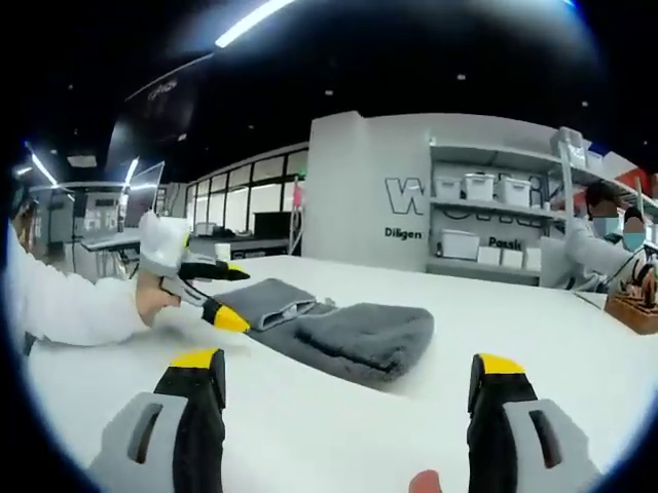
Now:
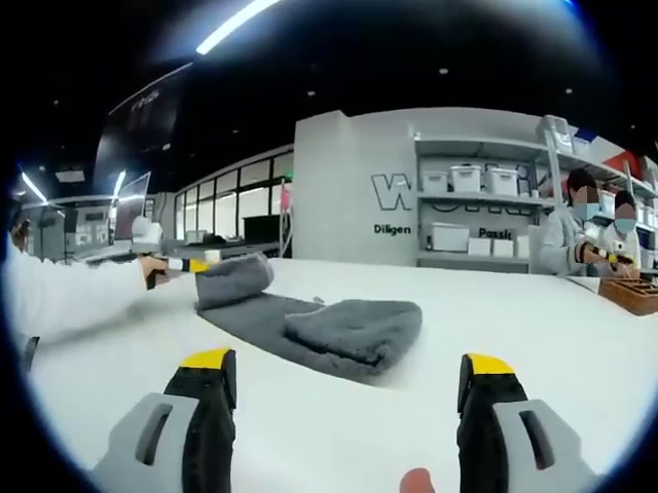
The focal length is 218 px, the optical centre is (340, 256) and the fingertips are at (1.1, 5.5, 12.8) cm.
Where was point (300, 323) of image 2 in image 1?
[313, 324]
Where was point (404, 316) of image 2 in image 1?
[417, 323]
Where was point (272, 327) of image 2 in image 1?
[285, 327]
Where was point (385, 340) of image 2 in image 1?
[399, 347]
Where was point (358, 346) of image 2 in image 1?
[372, 352]
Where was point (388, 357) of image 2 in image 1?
[402, 365]
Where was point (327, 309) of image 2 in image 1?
[339, 312]
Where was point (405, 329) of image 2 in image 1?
[418, 336]
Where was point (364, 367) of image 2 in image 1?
[377, 372]
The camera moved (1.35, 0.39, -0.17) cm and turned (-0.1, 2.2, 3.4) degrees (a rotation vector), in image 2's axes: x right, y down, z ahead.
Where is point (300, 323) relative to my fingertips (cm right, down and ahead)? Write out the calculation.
Same point in image 1: (313, 324)
Lens distortion: small
Corrected for the turn = (313, 324) rotated by (0.1, -2.2, -3.4) degrees = (309, 326)
Disparity in x = 309 - 300 = 9 px, too small to triangulate
Estimated depth ≈ 28.3 cm
Right of the camera ≈ -5.4 cm
Down from the camera ≈ 9.1 cm
Offset = (right, down, depth) - fingertips = (-5.4, 9.1, 28.3) - (1.1, 5.5, 12.8) = (-6.5, 3.6, 15.5) cm
Would the fingertips close on that exact spot? no
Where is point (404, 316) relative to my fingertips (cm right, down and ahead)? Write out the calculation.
Same point in image 1: (417, 323)
Lens distortion: small
Corrected for the turn = (417, 323) rotated by (0.1, -2.2, -3.4) degrees = (411, 317)
Disparity in x = 411 - 404 = 7 px, too small to triangulate
Estimated depth ≈ 29.9 cm
Right of the camera ≈ 9.3 cm
Down from the camera ≈ 8.8 cm
Offset = (right, down, depth) - fingertips = (9.3, 8.8, 29.9) - (1.1, 5.5, 12.8) = (8.2, 3.3, 17.1) cm
Would the fingertips close on that exact spot? no
